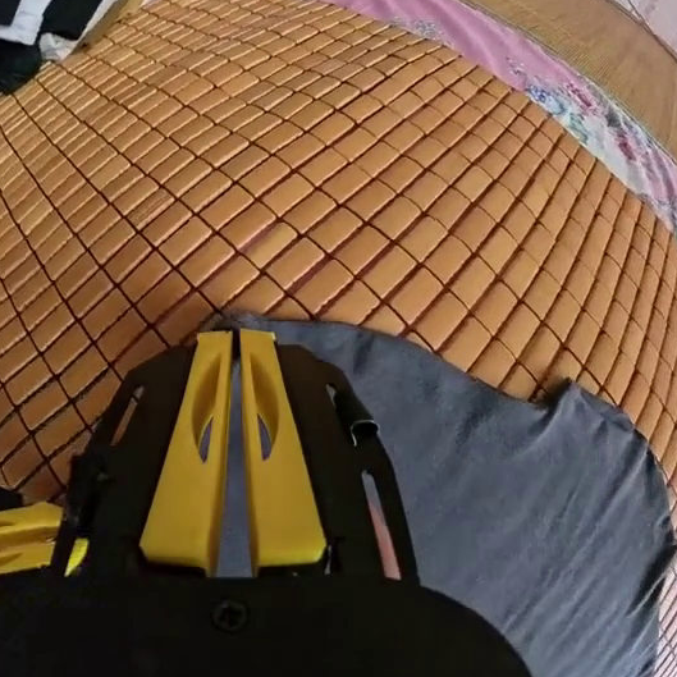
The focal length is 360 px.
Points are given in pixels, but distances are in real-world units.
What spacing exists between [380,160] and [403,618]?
306 millimetres

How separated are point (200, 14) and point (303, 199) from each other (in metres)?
0.385

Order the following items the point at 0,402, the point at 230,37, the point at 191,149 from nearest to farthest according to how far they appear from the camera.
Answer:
the point at 0,402, the point at 191,149, the point at 230,37

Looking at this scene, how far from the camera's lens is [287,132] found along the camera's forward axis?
0.283 meters

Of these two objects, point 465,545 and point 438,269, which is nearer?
point 465,545

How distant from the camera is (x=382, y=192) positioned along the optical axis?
274mm

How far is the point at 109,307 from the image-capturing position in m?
0.223

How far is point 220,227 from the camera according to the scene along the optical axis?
0.819ft

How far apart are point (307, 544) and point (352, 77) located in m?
0.397

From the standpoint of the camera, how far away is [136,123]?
0.277 meters

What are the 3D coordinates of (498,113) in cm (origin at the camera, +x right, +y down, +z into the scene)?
(18.5, -23.0, 33.0)

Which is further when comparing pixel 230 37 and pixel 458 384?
pixel 230 37

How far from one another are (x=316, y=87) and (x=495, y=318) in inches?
10.49

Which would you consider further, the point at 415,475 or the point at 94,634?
the point at 415,475

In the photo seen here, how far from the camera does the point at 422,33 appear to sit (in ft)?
1.217

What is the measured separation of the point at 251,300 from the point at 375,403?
106mm

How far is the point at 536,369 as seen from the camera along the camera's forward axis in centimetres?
25.1

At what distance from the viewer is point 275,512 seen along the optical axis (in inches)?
2.52

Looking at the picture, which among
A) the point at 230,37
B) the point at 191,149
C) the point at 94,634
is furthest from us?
the point at 230,37

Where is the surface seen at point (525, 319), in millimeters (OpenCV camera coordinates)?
(142, -13, 260)

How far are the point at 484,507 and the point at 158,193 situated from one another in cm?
33.5

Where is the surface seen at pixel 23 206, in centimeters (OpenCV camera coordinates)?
(-29.8, -13.4, 24.1)

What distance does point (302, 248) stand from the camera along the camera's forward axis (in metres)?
0.251
